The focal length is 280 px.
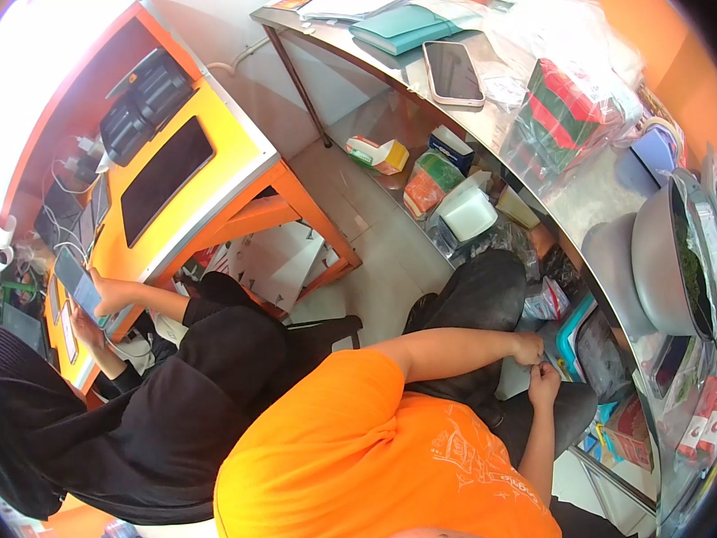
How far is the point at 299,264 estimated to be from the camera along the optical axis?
898mm

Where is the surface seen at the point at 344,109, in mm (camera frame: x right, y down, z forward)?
(-65, -822, 1240)

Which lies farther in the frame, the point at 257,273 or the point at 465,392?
the point at 257,273

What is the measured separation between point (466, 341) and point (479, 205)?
602 millimetres

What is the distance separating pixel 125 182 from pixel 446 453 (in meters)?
0.767

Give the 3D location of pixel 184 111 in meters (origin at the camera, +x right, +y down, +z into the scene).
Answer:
(-0.375, -0.349, 0.437)

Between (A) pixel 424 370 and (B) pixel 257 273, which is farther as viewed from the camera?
(B) pixel 257 273

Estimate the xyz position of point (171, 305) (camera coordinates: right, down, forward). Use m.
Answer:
(-0.301, 0.058, 0.367)

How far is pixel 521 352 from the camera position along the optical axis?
474 mm

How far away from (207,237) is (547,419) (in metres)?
0.751

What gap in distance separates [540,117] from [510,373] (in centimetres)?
109.0

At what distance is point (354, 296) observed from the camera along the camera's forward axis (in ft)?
3.960

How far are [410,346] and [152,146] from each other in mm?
670

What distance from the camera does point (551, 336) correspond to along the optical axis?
0.815m

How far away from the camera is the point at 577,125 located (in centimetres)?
21.7

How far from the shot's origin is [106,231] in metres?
0.414

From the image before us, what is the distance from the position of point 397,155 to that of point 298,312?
2.638ft

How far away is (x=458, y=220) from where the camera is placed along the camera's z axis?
91.1cm

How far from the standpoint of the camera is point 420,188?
0.974 metres

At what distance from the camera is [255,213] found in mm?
457
